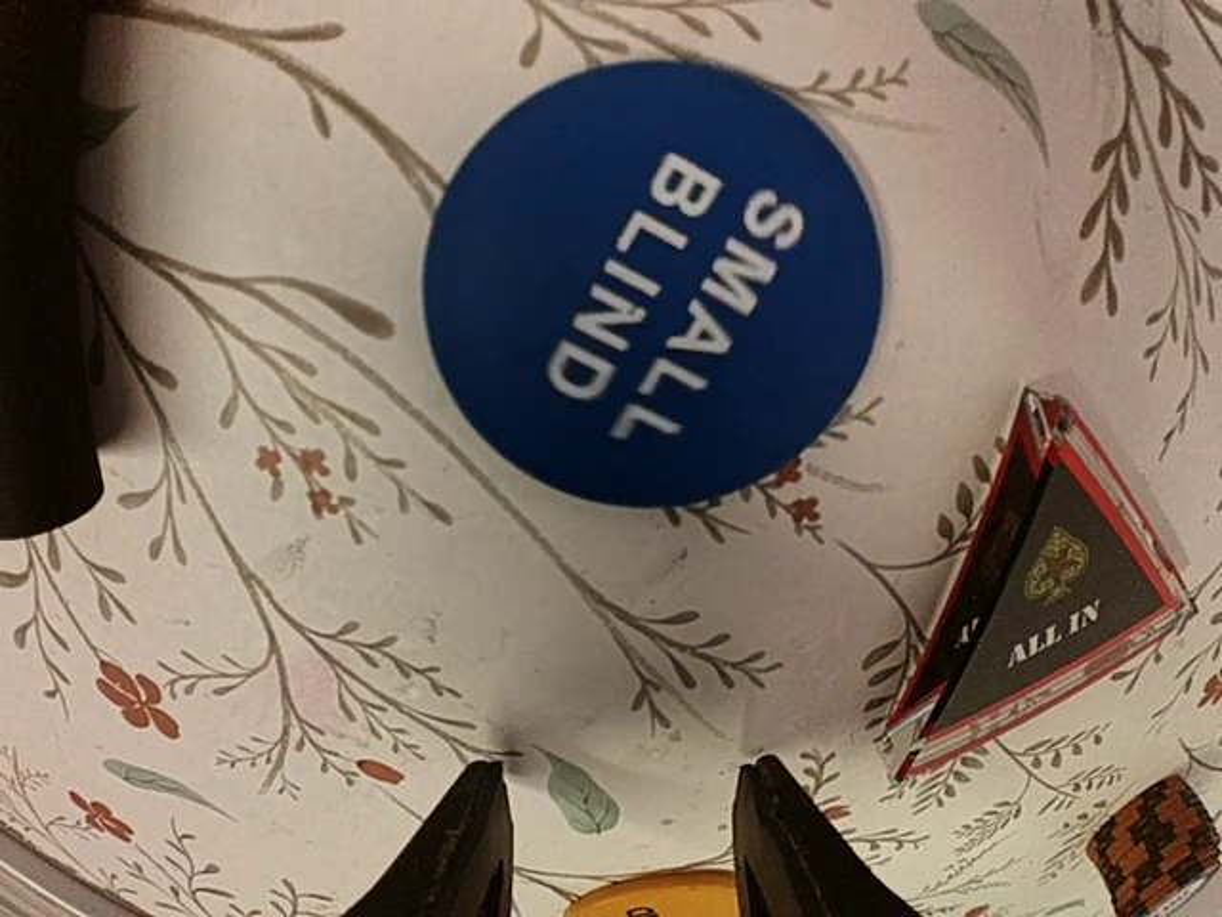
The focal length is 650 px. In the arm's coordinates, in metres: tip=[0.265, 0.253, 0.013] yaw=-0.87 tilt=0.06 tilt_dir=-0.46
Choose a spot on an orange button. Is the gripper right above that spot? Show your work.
Orange button: pixel (701, 893)
Spot straight below the gripper: (620, 761)
Offset right in the picture ≈ 0.016 m
Offset up in the picture ≈ -0.046 m
Picture right, in the arm's axes = (cos(yaw), sin(yaw)) = (cos(-0.87), sin(-0.87)) = (0.645, -0.764)
Picture up, in the arm's axes = (-sin(yaw), cos(yaw)) = (0.764, 0.645)
Move = offset right × picture right + offset up × picture up = 0.016 × (0.645, -0.764) + (-0.046) × (0.764, 0.645) = (-0.025, -0.042) m
New position = tip + move = (0.265, 0.253) + (-0.025, -0.042) = (0.240, 0.211) m
Distance to move = √((-0.025)² + (-0.042)²) = 0.049 m
Lined up (within 0.02 m)? 0.049 ≥ 0.02, so no
